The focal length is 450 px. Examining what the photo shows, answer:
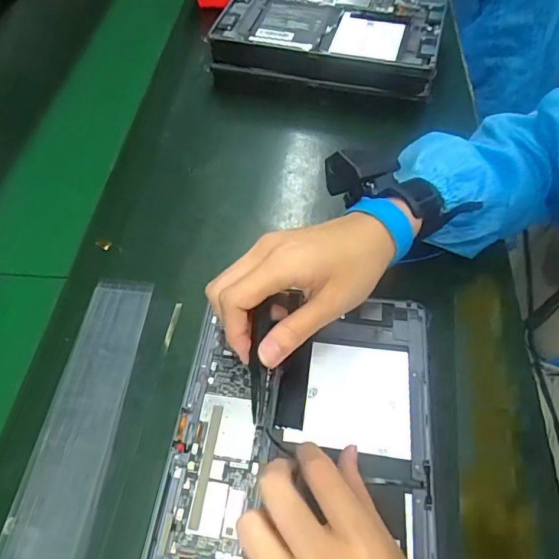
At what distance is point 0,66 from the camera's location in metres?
1.12

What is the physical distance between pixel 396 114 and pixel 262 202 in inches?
7.92

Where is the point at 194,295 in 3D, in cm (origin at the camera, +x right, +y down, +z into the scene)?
(-7.5, 1.4, 39.4)

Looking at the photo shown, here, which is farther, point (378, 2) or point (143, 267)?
point (378, 2)

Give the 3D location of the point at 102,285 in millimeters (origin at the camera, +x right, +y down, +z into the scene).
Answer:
(-157, 5, 392)

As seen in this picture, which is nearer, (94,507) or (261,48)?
(94,507)

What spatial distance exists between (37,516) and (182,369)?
135 mm

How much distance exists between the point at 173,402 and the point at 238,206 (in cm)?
19.8

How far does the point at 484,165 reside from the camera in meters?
0.35

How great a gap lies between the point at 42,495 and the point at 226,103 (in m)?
0.44

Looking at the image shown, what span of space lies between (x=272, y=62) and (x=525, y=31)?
0.59 metres

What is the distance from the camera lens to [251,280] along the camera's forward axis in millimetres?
281

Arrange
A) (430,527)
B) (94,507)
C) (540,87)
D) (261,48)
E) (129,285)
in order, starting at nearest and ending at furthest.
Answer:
1. (430,527)
2. (94,507)
3. (129,285)
4. (261,48)
5. (540,87)

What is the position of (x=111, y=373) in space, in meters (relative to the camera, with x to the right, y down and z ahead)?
(-0.133, 0.075, 0.353)

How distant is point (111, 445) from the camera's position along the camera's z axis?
32.7 centimetres

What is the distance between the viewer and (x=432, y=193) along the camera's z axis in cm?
33.8

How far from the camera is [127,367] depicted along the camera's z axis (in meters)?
0.36

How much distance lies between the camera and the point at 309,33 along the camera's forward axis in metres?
0.51

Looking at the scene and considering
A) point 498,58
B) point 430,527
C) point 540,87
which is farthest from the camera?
point 540,87

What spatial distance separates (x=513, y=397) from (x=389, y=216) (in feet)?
1.01

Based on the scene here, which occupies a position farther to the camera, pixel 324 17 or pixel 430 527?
pixel 324 17

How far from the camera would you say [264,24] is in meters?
0.52

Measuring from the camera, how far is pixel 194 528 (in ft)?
0.89
